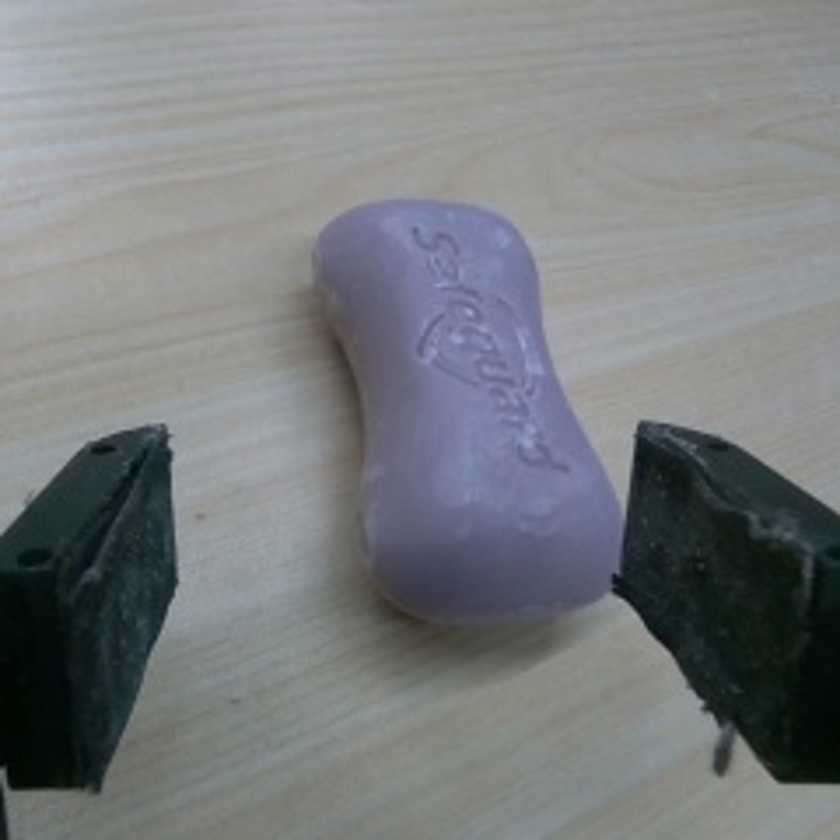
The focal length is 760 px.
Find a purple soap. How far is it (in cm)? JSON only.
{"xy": [488, 498], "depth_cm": 13.0}
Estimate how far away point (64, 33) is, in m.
0.207
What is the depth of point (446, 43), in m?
0.250
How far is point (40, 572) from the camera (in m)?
0.065
